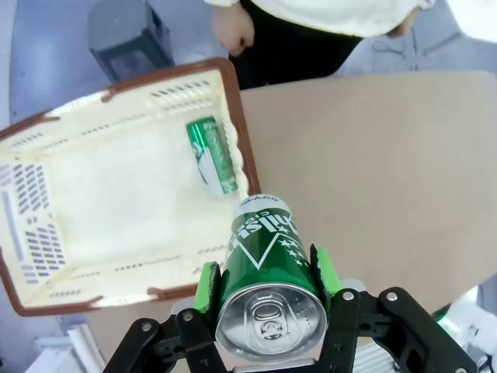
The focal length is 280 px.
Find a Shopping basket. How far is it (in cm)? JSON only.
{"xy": [112, 221], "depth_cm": 48.1}
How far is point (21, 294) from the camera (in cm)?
29.4
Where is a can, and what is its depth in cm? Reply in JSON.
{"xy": [211, 153], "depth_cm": 44.1}
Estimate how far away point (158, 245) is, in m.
0.493
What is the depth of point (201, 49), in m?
1.317
